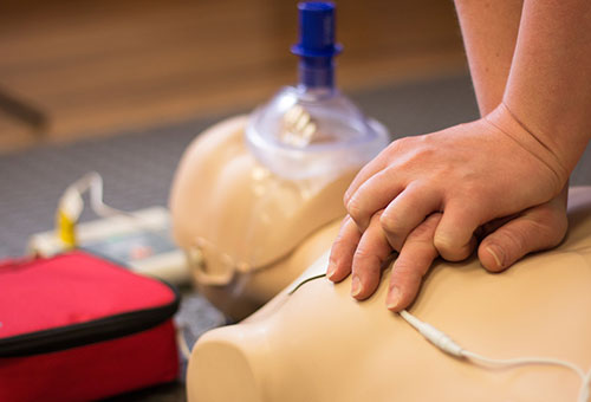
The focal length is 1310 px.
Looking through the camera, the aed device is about 1.58 m away.
